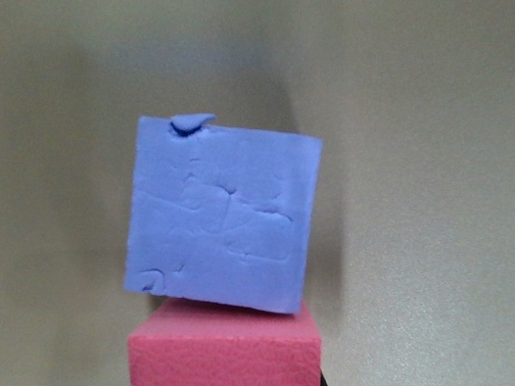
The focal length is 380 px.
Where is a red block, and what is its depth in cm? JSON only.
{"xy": [226, 377], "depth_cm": 11.2}
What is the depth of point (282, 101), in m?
0.18
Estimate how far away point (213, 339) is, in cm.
11.1
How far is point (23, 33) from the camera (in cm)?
19.1
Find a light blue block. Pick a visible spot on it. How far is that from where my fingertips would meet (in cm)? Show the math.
Where the fingertips would meet: at (232, 374), depth ≈ 16.4 cm
Light blue block: at (223, 195), depth ≈ 12.5 cm
Ahead = object depth - fingertip depth = 12.5 - 16.4 = -3.9 cm
Right of the fingertips ≈ 0.0 cm
Down from the fingertips ≈ -7.3 cm
Total distance = √(ahead² + right² + down²) = √((-3.9)² + 0.0² + (-7.3)²) = 8.3 cm
